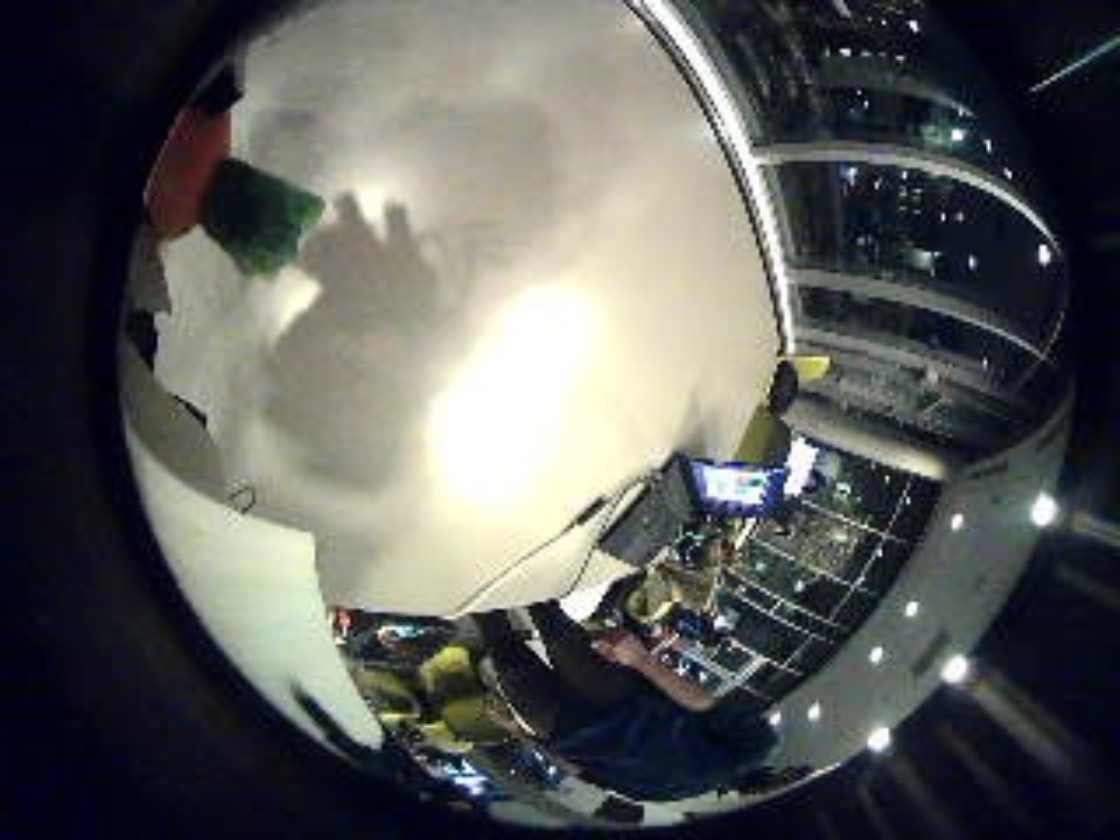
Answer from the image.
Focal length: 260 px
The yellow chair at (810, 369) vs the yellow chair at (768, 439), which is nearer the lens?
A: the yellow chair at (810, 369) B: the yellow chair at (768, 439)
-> B: the yellow chair at (768, 439)
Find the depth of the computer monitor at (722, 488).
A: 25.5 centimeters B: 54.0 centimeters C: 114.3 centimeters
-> B: 54.0 centimeters
